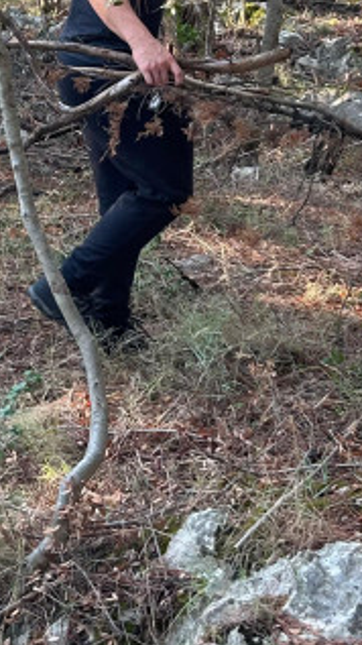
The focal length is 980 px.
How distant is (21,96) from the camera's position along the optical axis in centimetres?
735

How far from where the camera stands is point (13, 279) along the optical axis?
4605mm

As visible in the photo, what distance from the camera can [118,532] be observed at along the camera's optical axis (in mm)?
2738

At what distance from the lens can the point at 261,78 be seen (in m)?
6.48

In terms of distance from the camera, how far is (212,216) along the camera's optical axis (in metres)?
5.17

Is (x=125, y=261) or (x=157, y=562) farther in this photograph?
(x=125, y=261)

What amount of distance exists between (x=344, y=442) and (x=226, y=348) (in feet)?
2.06

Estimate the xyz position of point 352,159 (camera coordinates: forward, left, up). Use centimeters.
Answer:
(636, -110, 105)

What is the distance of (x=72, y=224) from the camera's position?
5122 mm

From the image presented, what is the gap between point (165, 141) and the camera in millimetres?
3245

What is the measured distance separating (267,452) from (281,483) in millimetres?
186

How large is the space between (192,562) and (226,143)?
4130 mm

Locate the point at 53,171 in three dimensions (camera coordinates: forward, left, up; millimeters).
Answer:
(6354, 828, 981)

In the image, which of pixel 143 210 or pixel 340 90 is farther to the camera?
pixel 340 90

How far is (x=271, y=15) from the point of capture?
19.5 ft

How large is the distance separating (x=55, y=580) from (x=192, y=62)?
1470 millimetres

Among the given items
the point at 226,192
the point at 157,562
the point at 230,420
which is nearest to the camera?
the point at 157,562

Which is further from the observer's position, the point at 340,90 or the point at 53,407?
the point at 340,90

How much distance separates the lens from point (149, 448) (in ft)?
10.1

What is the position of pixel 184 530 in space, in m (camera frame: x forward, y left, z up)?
(2.71, 0.00, -0.53)

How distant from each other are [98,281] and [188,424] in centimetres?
67

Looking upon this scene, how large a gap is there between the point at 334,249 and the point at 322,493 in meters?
2.12

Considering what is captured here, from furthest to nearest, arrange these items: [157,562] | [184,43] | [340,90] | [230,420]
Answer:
[340,90] → [184,43] → [230,420] → [157,562]
